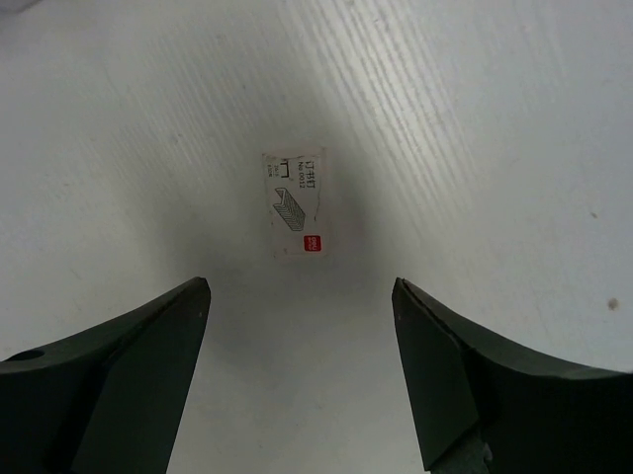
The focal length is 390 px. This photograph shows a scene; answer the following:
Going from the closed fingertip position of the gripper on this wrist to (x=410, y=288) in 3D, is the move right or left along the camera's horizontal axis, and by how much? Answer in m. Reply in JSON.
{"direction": "right", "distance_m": 0.038}

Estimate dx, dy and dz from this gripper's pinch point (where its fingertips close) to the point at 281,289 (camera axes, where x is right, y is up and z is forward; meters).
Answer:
(-0.014, -0.010, 0.073)

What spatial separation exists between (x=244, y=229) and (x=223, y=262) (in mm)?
24

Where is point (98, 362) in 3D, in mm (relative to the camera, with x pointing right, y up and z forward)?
(-43, -23, 75)

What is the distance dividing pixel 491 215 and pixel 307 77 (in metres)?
0.118

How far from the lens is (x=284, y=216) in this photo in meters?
0.194

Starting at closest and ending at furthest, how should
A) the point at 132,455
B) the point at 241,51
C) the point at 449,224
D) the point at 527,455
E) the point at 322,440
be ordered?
the point at 527,455 → the point at 132,455 → the point at 241,51 → the point at 449,224 → the point at 322,440

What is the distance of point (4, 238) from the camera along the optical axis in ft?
0.728

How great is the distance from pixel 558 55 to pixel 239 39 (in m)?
0.149

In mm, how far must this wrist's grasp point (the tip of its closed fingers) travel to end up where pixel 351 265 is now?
71

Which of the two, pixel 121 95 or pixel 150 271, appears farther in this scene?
pixel 150 271

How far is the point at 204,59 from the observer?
186mm

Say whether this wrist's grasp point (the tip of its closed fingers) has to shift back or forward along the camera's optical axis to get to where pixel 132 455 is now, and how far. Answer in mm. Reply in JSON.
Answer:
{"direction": "back", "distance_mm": 60}

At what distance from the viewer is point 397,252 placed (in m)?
0.212

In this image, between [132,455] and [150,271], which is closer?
[132,455]

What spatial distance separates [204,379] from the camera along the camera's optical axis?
245mm

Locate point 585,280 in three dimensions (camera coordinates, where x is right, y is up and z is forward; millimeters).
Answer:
(148, -21, 211)

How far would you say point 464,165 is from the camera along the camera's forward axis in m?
0.195

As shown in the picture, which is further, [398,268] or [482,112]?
[398,268]

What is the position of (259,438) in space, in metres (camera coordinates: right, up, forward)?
(-0.038, -0.132, 0.258)

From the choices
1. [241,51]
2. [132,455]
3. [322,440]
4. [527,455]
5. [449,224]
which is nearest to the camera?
[527,455]

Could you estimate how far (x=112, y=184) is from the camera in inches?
8.20

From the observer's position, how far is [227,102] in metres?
0.192

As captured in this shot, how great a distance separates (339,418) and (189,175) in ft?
0.578

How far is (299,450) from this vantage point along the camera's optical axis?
0.259 metres

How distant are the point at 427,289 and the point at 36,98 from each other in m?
0.230

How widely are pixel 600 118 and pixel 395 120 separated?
3.89 inches
